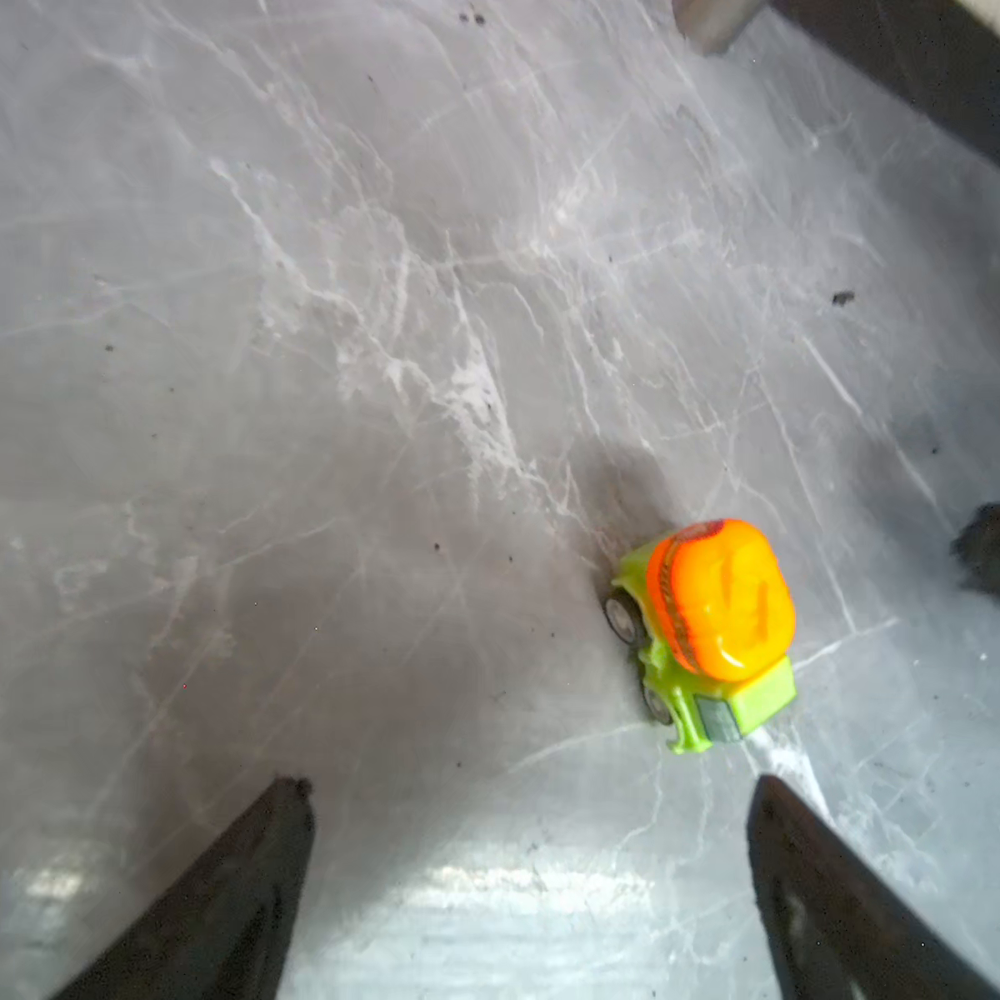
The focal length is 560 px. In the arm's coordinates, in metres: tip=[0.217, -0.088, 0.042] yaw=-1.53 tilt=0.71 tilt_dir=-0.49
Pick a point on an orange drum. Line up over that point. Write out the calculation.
Orange drum: pixel (708, 631)
Where the gripper would land: (462, 754)
Offset right in the image: about 0.040 m
Offset up in the image: about 0.026 m
Image right, in the arm's axes = (cos(yaw), sin(yaw)) = (cos(-1.53), sin(-1.53)) = (0.041, -0.999)
Image up, in the arm's axes = (-sin(yaw), cos(yaw)) = (0.999, 0.041)
Move = offset right * image right + offset up * image up = 0.040 * (0.041, -0.999) + 0.026 * (0.999, 0.041) = (0.028, -0.039) m
Goal = tip + move = (0.217, -0.088) + (0.028, -0.039) = (0.245, -0.127) m
Distance to move = sqrt(0.028^2 + (-0.039)^2) = 0.048 m
Already lined up (within 0.02 m)? 0.048 >= 0.02, so no
